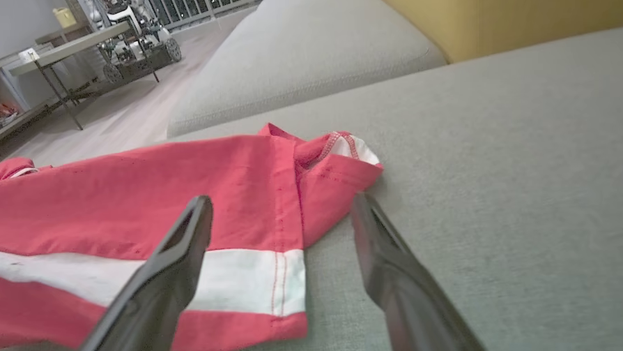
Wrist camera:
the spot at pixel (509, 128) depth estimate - 0.284 meters
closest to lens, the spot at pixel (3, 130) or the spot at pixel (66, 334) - The spot at pixel (66, 334)
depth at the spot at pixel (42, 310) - 0.186 meters
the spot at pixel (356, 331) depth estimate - 0.187 meters
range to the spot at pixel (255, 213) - 0.218 meters
